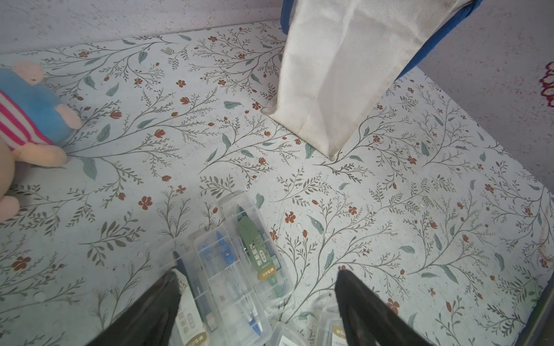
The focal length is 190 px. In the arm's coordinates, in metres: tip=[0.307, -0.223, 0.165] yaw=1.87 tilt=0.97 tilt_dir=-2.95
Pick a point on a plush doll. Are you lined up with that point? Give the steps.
Plush doll: at (37, 121)
Going straight down, the gripper lands at: (243, 281)
Offset right in the picture ≈ -0.242 m
Offset up in the picture ≈ 0.149 m
Picture right, in the arm's axes = (cos(yaw), sin(yaw)) = (cos(1.87), sin(1.87)) = (-0.295, 0.956)
Picture up, in the arm's axes = (-sin(yaw), cos(yaw)) = (-0.956, -0.295)
Move = offset right * picture right + offset up * picture up = -0.242 * (-0.295, 0.956) + 0.149 * (-0.956, -0.295) = (-0.071, -0.275) m
Target = tip + move = (0.307, -0.223) + (-0.071, -0.275) = (0.236, -0.498) m
Distance to move = sqrt((-0.071)^2 + (-0.275)^2) = 0.284 m
Lined up (within 0.02 m)? 0.284 >= 0.02, so no
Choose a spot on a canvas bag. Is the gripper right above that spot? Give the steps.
Canvas bag: at (353, 42)
Going straight down, the gripper lands at: (243, 281)
Offset right in the picture ≈ 0.102 m
Offset up in the picture ≈ 0.221 m
Picture right, in the arm's axes = (cos(yaw), sin(yaw)) = (cos(1.87), sin(1.87)) = (-0.295, 0.956)
Picture up, in the arm's axes = (-sin(yaw), cos(yaw)) = (-0.956, -0.295)
Move = offset right * picture right + offset up * picture up = 0.102 * (-0.295, 0.956) + 0.221 * (-0.956, -0.295) = (-0.241, 0.032) m
Target = tip + move = (0.307, -0.223) + (-0.241, 0.032) = (0.066, -0.191) m
Distance to move = sqrt((-0.241)^2 + 0.032^2) = 0.243 m
Lined up (within 0.02 m)? 0.243 >= 0.02, so no
